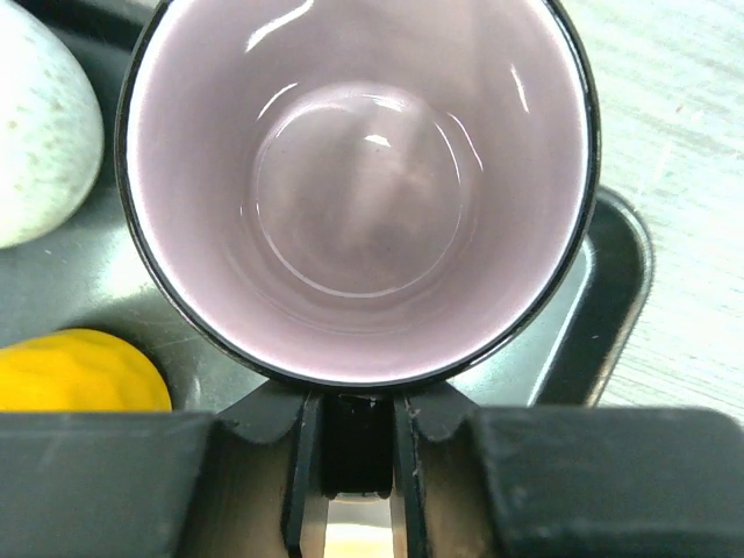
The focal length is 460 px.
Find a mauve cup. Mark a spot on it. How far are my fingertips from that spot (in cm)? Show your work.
Where the fingertips would meet: pixel (359, 339), depth ≈ 14.9 cm
Mauve cup: pixel (357, 179), depth ≈ 14.2 cm
Forward = object depth − fingertip depth = 14.2 − 14.9 = -0.7 cm
Right of the fingertips ≈ 0.0 cm
Down from the fingertips ≈ -5.0 cm
Total distance = √(forward² + right² + down²) = √((-0.7)² + 0.0² + (-5.0)²) = 5.0 cm
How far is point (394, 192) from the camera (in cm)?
14.3
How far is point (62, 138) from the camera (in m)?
0.157
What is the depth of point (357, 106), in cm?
13.6
